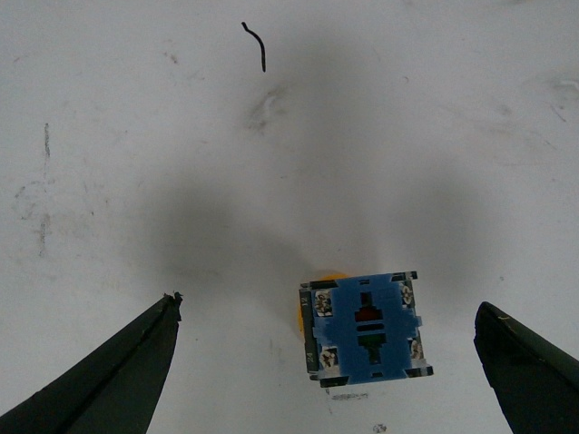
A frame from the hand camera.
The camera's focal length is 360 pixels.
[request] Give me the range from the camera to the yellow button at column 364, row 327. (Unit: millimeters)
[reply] 102 mm
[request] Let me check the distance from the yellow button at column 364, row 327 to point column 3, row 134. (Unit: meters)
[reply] 0.216 m
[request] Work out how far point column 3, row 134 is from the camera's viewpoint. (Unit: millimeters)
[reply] 197 mm
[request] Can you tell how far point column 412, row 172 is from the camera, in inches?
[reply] 7.5 in
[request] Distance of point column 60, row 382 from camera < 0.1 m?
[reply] yes
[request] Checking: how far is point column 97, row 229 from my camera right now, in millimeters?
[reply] 185 mm
